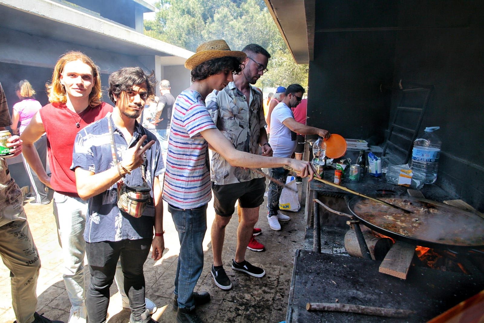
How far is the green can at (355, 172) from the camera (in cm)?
303.9
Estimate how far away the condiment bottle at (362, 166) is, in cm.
337.7
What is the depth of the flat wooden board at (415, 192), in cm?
259.8
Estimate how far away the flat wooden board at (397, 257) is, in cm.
157.3
